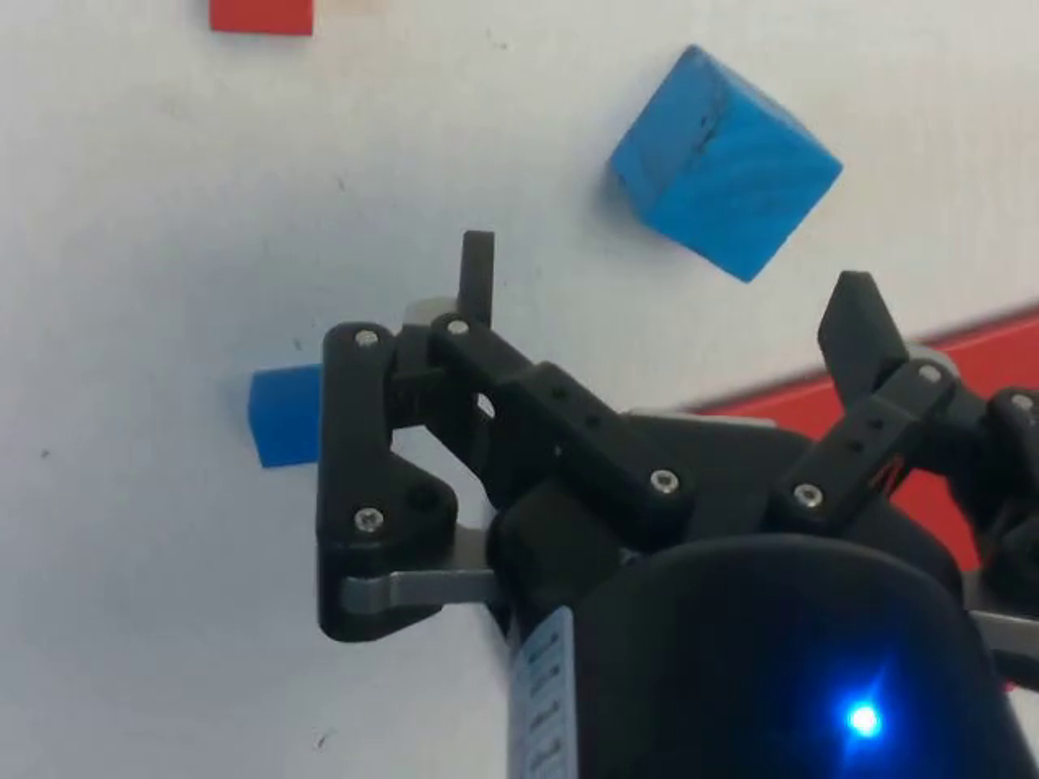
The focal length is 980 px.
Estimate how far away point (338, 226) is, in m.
0.36
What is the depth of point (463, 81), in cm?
33.9
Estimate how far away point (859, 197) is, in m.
0.39
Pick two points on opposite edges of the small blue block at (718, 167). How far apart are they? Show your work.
Actual span ≈ 6.7 cm
Opposite edges: (642, 114), (797, 223)
Span in the image = √((797 - 642)² + (223 - 114)²) = 189 px
